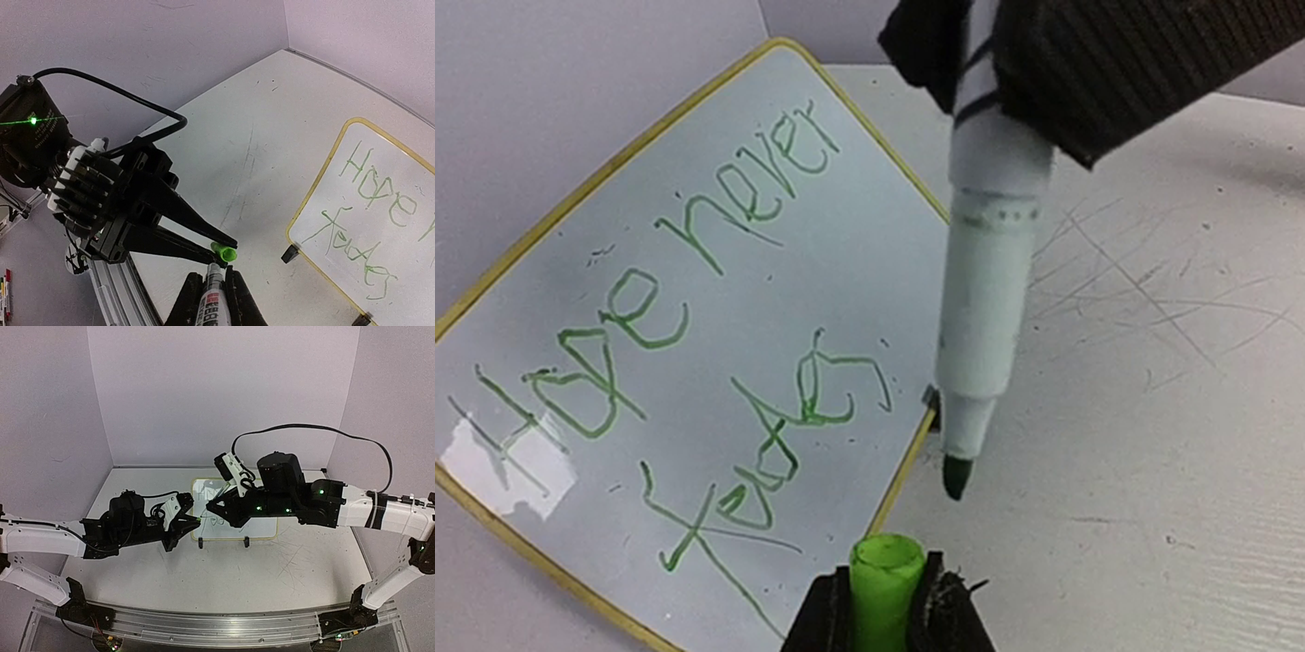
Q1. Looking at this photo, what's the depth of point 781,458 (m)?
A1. 0.279 meters

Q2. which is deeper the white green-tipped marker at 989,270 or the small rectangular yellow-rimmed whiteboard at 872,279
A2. the small rectangular yellow-rimmed whiteboard

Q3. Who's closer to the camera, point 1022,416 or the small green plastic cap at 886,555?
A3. the small green plastic cap at 886,555

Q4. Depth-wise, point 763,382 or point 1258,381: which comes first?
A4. point 763,382

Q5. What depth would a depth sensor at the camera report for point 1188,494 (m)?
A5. 0.298 meters

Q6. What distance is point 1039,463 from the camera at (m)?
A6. 0.336 meters

